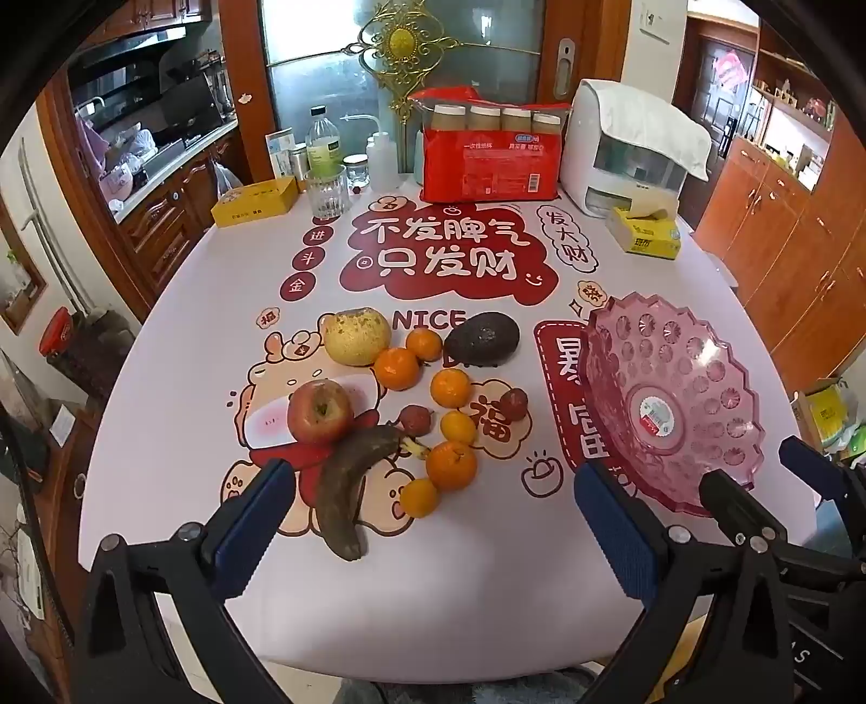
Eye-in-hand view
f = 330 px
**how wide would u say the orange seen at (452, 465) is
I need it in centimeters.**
About 4.3 centimeters

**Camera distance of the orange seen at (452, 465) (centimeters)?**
About 27.1 centimeters

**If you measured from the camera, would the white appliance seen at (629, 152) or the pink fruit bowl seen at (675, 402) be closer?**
The pink fruit bowl

